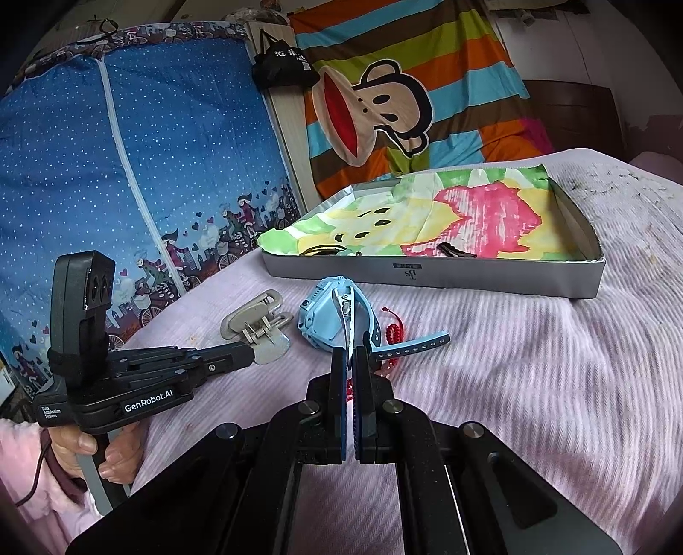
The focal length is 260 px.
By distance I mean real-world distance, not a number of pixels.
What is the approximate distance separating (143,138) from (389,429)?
3.481ft

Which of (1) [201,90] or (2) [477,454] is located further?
(1) [201,90]

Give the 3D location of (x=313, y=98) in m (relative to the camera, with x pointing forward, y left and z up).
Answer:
(1.233, 0.172, 1.103)

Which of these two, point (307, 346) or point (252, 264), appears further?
point (252, 264)

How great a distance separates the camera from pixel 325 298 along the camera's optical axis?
0.20 meters

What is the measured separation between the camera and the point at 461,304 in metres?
0.17

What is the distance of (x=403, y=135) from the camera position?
1215mm

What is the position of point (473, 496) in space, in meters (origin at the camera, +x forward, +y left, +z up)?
(0.045, -0.033, -0.053)

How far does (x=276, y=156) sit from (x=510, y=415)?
1297mm

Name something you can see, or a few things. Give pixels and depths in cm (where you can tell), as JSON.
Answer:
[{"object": "thin silver hair clip", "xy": [347, 318], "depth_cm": 13.9}, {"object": "blue fabric wardrobe", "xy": [128, 171]}]

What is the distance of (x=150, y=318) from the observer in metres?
0.70

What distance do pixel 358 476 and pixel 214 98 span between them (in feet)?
4.09

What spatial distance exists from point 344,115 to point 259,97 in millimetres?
476

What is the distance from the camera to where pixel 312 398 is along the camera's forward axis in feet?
0.29

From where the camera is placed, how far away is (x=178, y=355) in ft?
0.57

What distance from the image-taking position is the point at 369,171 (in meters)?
1.22

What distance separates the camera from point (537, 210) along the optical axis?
0.826 ft

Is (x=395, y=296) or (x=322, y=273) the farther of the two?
(x=322, y=273)
